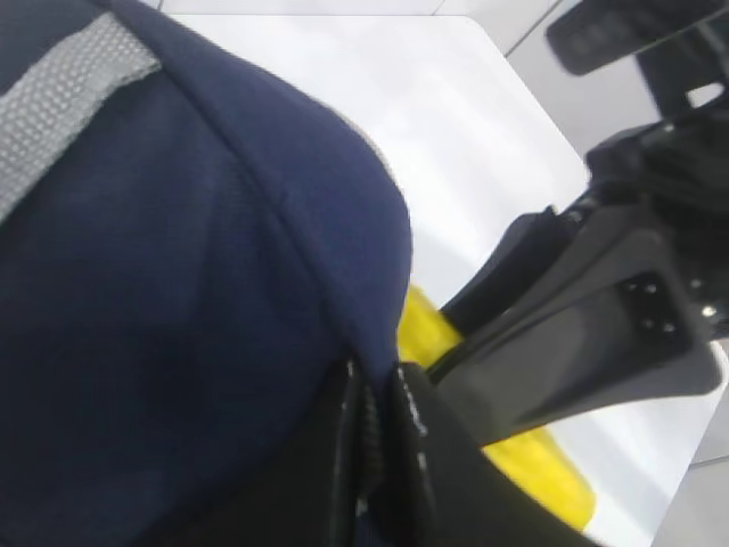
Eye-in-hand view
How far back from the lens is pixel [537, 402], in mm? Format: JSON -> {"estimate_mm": 172}
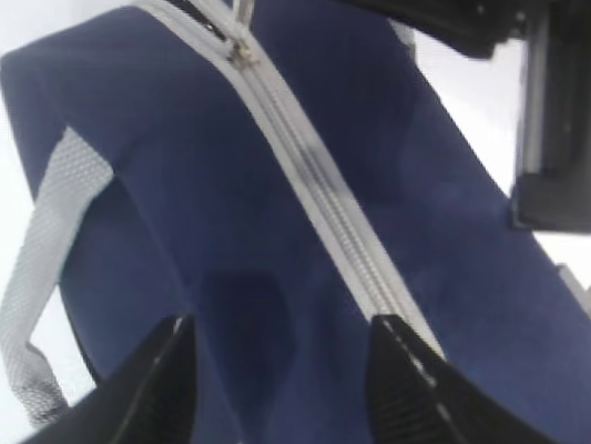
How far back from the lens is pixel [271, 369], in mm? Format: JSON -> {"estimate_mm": 143}
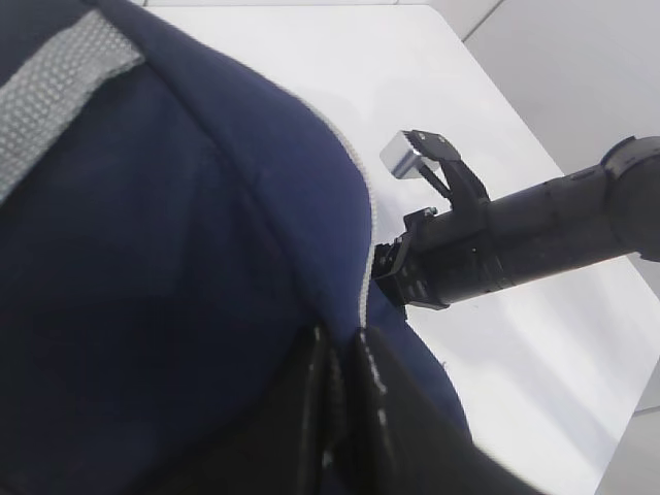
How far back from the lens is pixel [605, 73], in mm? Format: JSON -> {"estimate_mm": 763}
